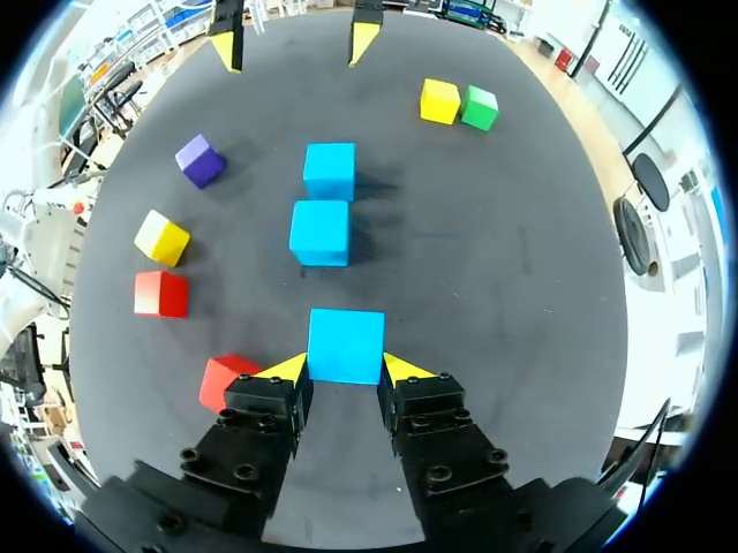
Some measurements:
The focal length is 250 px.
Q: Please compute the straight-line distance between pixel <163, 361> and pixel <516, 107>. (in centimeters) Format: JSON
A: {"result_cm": 44.0}
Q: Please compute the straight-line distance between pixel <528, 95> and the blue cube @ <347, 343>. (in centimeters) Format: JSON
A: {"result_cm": 39.1}
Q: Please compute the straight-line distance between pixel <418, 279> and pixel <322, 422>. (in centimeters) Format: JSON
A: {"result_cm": 10.7}
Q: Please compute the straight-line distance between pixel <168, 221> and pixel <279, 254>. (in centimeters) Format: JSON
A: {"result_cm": 8.7}
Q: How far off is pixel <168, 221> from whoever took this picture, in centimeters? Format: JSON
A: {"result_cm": 13.3}
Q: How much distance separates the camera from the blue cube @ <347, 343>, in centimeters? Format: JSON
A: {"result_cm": 8.8}
